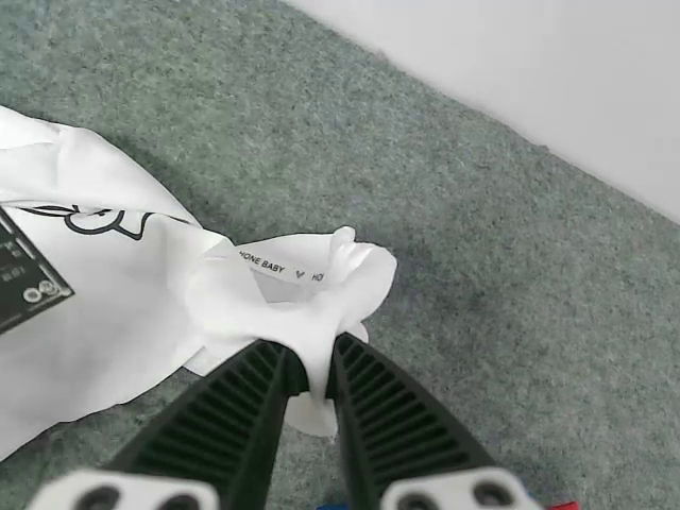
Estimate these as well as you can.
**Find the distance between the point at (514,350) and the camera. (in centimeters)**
I'd estimate 32.7 centimeters.

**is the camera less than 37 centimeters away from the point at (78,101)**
yes

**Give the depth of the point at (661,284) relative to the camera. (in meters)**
Roughly 0.374 meters from the viewpoint.

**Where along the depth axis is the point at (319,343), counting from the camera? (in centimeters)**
12.4 centimeters from the camera.

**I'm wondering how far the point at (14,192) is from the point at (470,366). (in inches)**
10.7 inches

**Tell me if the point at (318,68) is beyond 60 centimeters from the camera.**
no

